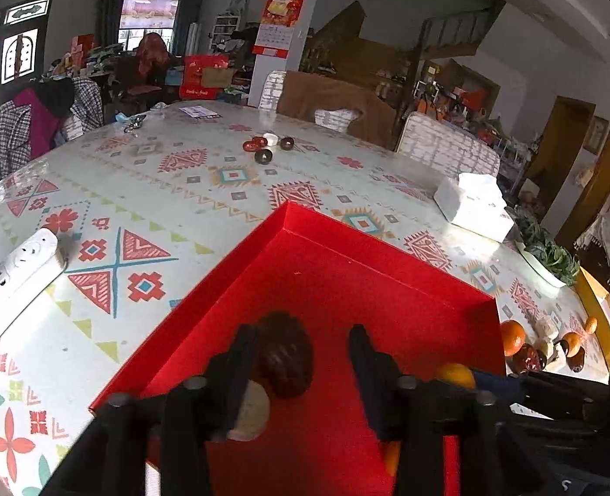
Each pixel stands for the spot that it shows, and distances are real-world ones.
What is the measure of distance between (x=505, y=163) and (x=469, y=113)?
1177mm

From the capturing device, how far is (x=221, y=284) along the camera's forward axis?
0.184 metres

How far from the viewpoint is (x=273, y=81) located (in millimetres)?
815

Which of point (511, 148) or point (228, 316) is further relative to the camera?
point (511, 148)

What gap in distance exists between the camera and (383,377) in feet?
0.256

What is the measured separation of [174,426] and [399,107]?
316.9 cm

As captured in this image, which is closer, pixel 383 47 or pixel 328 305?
pixel 328 305

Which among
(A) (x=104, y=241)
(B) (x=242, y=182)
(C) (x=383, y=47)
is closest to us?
(A) (x=104, y=241)

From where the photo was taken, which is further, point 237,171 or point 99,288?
point 237,171

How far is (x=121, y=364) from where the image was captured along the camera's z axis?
0.432ft

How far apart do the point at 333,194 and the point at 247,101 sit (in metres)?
2.453

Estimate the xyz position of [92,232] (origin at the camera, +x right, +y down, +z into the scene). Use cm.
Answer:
(-21.4, -1.8, 20.8)

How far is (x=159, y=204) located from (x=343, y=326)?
22.9 cm

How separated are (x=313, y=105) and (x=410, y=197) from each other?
1.866 feet

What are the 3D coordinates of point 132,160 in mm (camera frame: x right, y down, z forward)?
(-261, -135, 331)

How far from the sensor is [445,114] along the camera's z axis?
2.338 metres

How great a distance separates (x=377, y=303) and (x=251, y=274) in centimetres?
10.9

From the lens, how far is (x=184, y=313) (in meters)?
0.147

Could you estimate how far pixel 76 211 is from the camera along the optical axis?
223 mm

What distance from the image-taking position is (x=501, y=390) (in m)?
0.117

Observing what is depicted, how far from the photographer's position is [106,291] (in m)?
0.168

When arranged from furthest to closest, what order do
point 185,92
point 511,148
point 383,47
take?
point 383,47, point 511,148, point 185,92

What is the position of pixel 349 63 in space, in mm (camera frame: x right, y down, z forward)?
(632, -2601, 3097)
